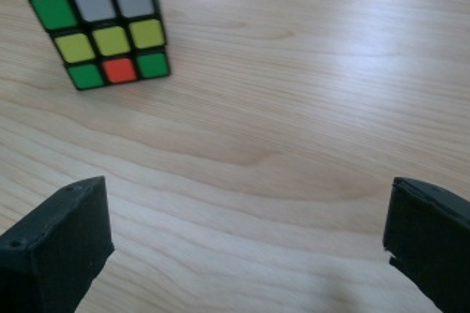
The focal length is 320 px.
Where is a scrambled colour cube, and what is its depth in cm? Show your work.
Position in the image: (103, 35)
Edges: (55, 43), (164, 32)
Apparent size = √((164 − 55)² + (43 − 32)²) = 110 px
True size ≈ 5.4 cm
Distance = focal length × true size ÷ apparent size = 320 × 5.4 ÷ 110 = 15.7 cm
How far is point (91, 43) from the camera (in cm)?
16.0
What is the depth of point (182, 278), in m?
0.12
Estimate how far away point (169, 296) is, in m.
0.12
